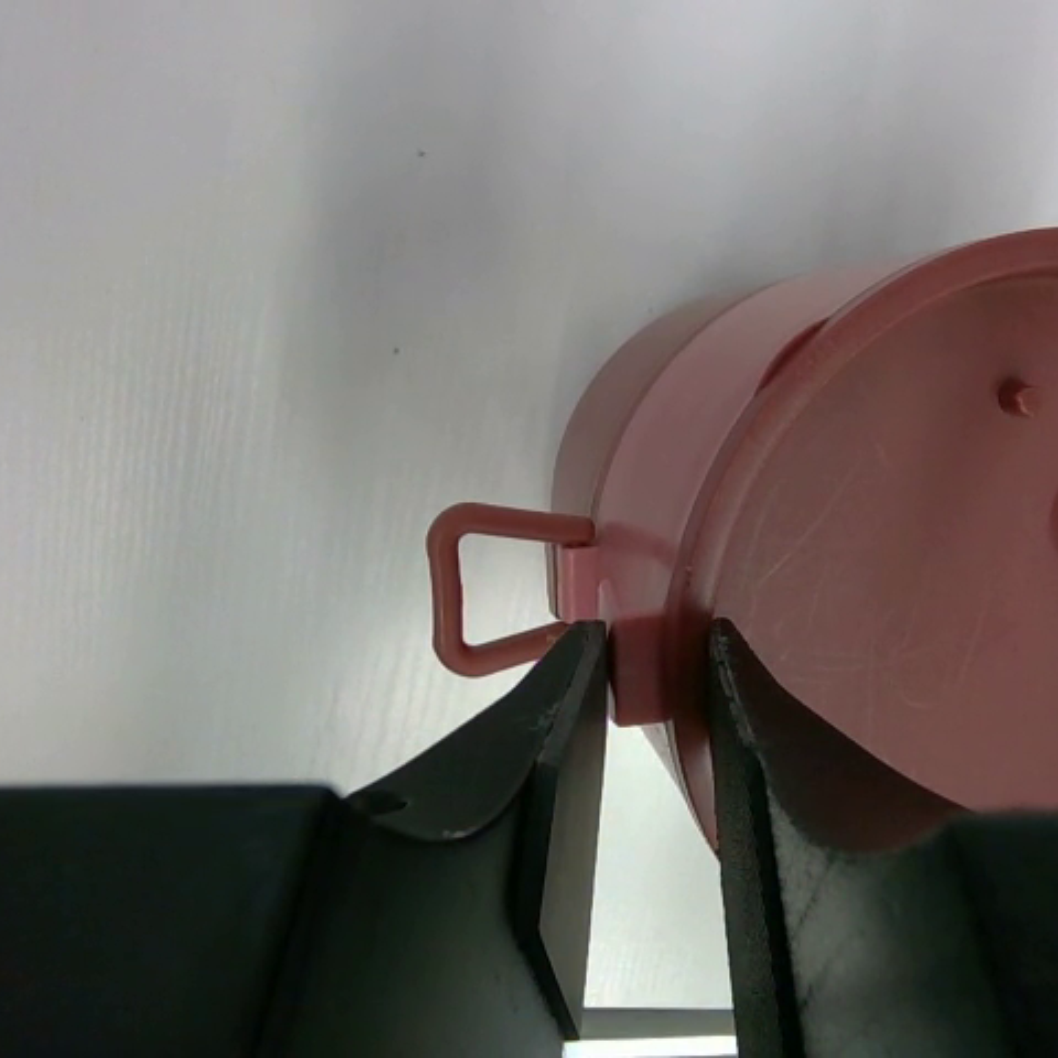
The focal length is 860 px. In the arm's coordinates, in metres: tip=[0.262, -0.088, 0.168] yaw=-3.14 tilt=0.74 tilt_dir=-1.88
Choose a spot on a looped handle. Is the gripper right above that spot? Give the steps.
Looped handle: pixel (569, 530)
Spot straight below the gripper: (651, 641)
Offset right in the image ≈ -0.007 m
Offset up in the image ≈ 0.013 m
Image right, in the arm's axes = (cos(yaw), sin(yaw)) = (cos(-3.14), sin(-3.14)) = (-1.000, -0.002)
Image up, in the arm's axes = (-sin(yaw), cos(yaw)) = (0.002, -1.000)
Move = offset right × image right + offset up × image up = -0.007 × (-1.000, -0.002) + 0.013 × (0.002, -1.000) = (0.007, -0.013) m
Target = tip + move = (0.262, -0.088) + (0.007, -0.013) = (0.269, -0.101) m
Distance to move = √(0.007² + (-0.013)²) = 0.015 m
Lined up (within 0.02 m)? 0.015 < 0.02, so yes
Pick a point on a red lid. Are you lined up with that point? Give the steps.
Red lid: pixel (902, 519)
Spot straight below the gripper: (651, 641)
Offset right in the image ≈ 0.044 m
Offset up in the image ≈ 0.020 m
Image right, in the arm's axes = (cos(yaw), sin(yaw)) = (cos(-3.14), sin(-3.14)) = (-1.000, -0.002)
Image up, in the arm's axes = (-sin(yaw), cos(yaw)) = (0.002, -1.000)
Move = offset right × image right + offset up × image up = 0.044 × (-1.000, -0.002) + 0.020 × (0.002, -1.000) = (-0.044, -0.020) m
Target = tip + move = (0.262, -0.088) + (-0.044, -0.020) = (0.218, -0.108) m
Distance to move = √((-0.044)² + (-0.020)²) = 0.048 m
Lined up (within 0.02 m)? 0.048 ≥ 0.02, so no
